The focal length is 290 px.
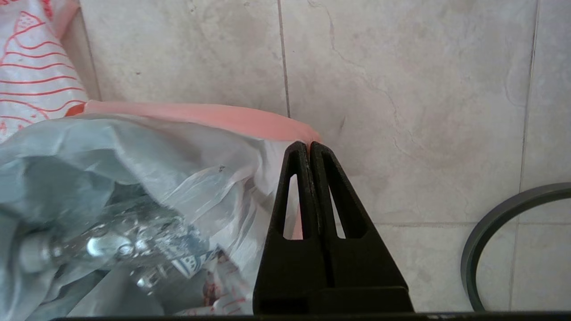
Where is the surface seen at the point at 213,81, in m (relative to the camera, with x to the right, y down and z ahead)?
(-0.106, -0.118, 0.421)

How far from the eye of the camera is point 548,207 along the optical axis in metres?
0.374

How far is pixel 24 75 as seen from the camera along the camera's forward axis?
1.283 feet

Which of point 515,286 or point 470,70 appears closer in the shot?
point 470,70

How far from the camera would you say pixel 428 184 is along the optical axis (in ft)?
1.299

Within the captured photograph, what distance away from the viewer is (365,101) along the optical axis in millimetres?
382

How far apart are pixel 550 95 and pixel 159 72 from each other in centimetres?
52.5

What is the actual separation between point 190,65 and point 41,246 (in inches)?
11.59

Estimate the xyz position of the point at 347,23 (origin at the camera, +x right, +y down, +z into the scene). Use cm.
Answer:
(7.8, -17.5, 36.1)

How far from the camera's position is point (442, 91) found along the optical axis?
0.361 meters

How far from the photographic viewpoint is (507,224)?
0.389 metres

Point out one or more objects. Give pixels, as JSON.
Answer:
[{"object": "pink-orange band", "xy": [200, 116]}]

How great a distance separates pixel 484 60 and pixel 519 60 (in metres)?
0.039

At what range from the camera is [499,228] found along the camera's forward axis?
392 millimetres

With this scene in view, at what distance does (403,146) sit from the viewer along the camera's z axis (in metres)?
0.389

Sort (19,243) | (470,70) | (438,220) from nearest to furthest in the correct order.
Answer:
1. (19,243)
2. (470,70)
3. (438,220)

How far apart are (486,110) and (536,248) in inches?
8.25

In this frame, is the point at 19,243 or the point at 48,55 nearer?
the point at 19,243
